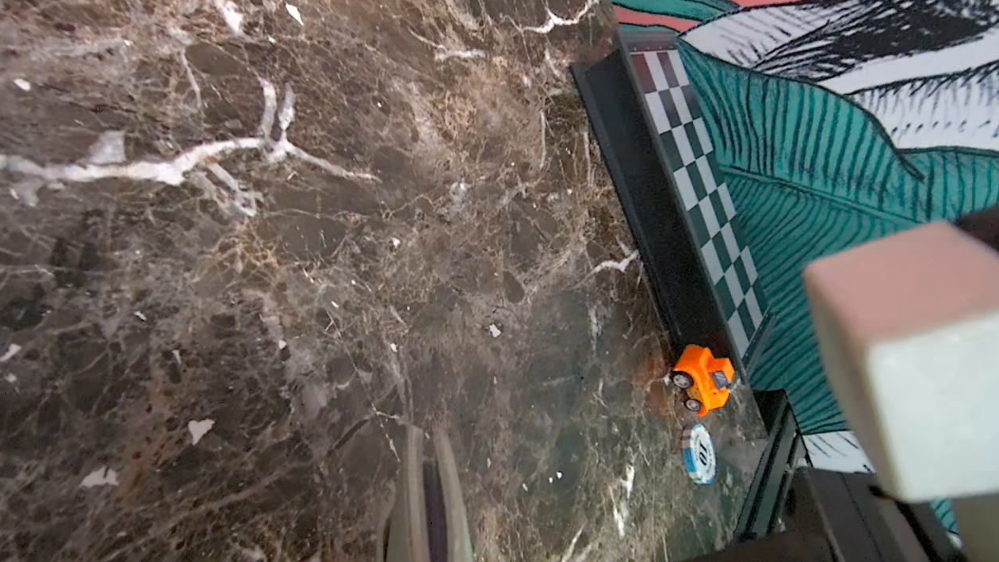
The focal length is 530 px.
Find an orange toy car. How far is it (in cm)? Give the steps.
Pixel: (702, 374)
Edge pixels: (673, 369), (729, 394)
Apparent span = sqrt((729 - 673)^2 + (394 - 369)^2) = 61 px
Actual span ≈ 4.2 cm
Distance = focal length * actual span / apparent span = 530 * 4.2 / 61 = 36.5 cm
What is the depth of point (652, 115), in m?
0.372
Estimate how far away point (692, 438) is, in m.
0.385
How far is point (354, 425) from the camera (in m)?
0.200
